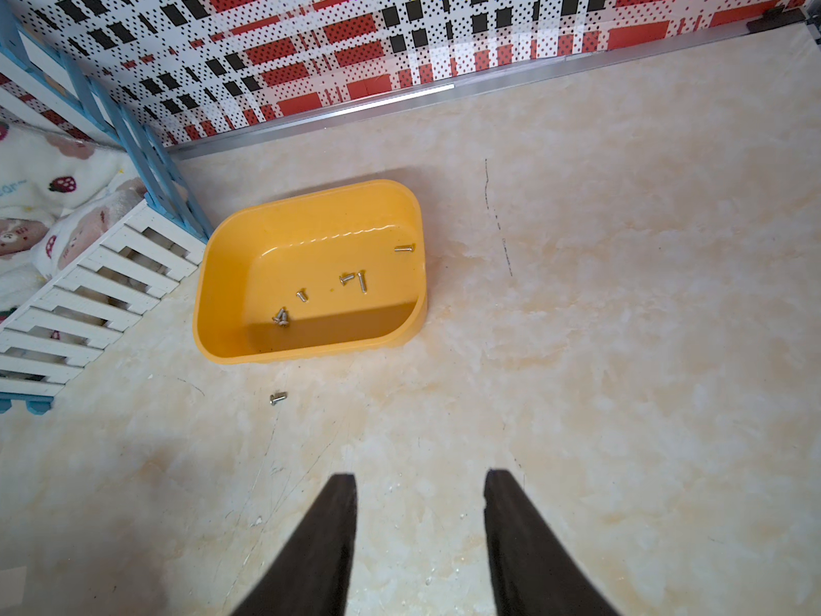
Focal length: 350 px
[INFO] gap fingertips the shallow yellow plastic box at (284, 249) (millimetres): 395
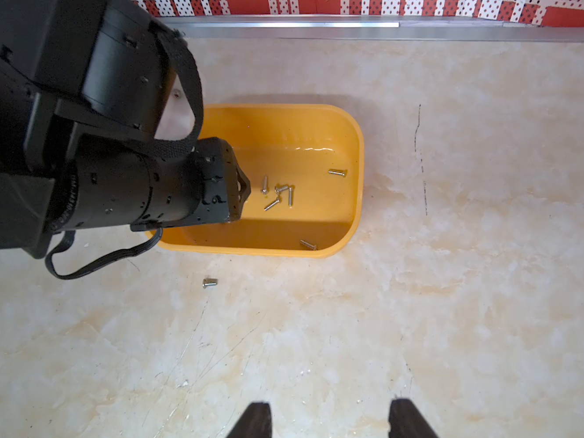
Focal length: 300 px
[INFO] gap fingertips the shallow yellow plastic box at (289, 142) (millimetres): 351
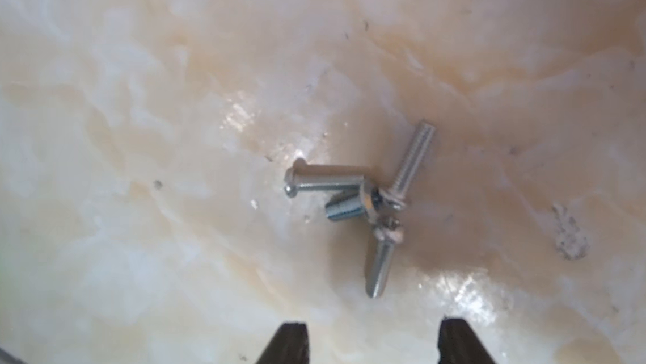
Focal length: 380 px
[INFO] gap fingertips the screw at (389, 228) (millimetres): 30
